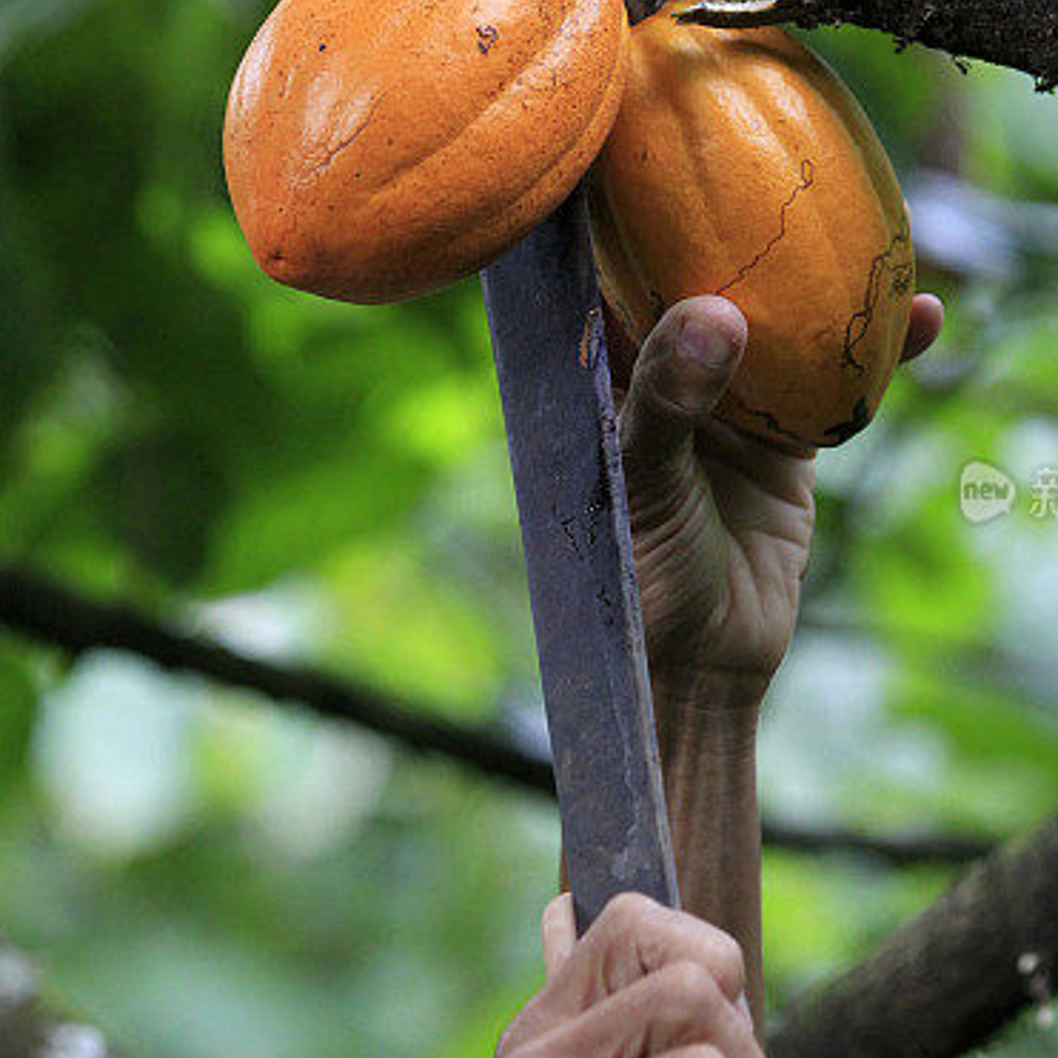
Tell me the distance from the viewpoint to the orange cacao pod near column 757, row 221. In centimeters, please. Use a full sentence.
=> The distance between the lens and the orange cacao pod near column 757, row 221 is 100cm.
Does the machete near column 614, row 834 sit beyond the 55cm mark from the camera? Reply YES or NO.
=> YES.
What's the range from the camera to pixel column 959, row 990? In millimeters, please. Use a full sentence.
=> From where the picture was taken, pixel column 959, row 990 is about 1409mm away.
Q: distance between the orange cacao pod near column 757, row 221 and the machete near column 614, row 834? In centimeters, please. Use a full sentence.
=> The actual distance between the orange cacao pod near column 757, row 221 and the machete near column 614, row 834 is close to 18cm.
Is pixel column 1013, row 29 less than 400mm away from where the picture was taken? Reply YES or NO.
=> NO.
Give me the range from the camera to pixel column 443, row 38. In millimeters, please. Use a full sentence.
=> From where the picture was taken, pixel column 443, row 38 is about 931mm away.
